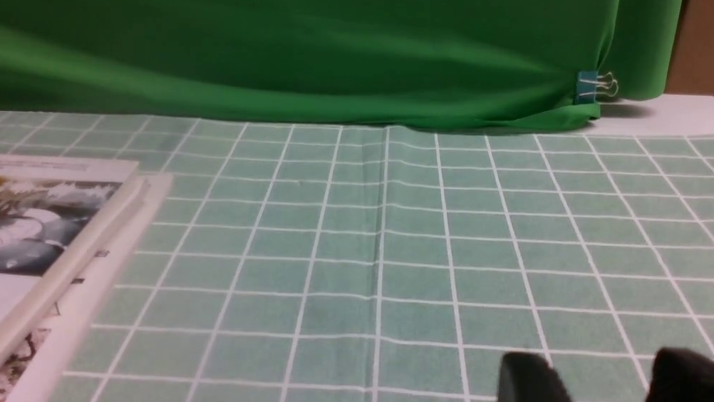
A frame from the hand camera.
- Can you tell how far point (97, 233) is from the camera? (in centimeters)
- 41.4cm, roughly.
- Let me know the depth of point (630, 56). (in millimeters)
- It's roughly 624mm from the lens.
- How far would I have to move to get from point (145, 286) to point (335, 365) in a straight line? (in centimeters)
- My estimate is 13.8cm.
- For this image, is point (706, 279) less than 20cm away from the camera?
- no
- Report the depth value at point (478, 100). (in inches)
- About 24.8in from the camera.
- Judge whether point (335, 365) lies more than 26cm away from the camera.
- yes
